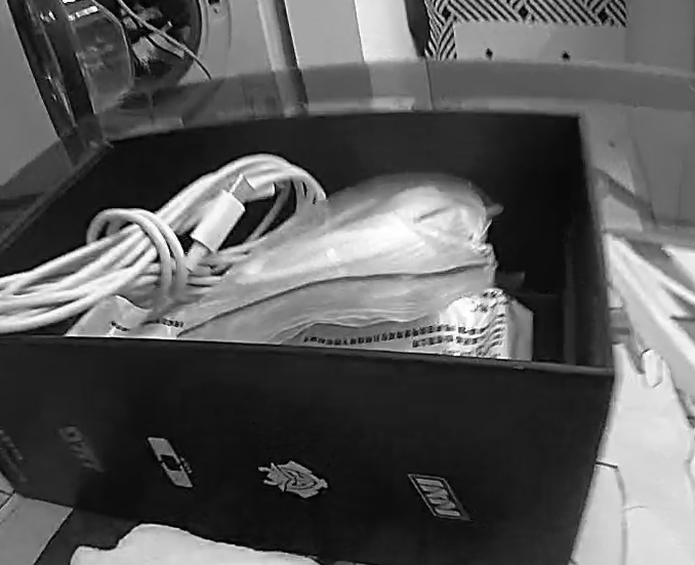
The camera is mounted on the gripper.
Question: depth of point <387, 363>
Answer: Point <387, 363> sits about 106 mm away.

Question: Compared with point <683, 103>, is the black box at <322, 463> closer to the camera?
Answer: yes

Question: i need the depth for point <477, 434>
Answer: Estimated at 110 mm.

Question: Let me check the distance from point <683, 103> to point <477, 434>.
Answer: Straight line: 447 mm.

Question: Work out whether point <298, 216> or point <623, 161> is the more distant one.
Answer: Probably point <623, 161>.

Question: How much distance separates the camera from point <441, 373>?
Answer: It's 104 mm away.

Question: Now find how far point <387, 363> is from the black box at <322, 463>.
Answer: That's roughly 35 mm.

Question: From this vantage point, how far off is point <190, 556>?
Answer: Looks like 97 mm.

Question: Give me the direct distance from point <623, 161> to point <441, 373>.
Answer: roughly 309 mm

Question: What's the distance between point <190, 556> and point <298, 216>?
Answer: It comes to 122 mm.

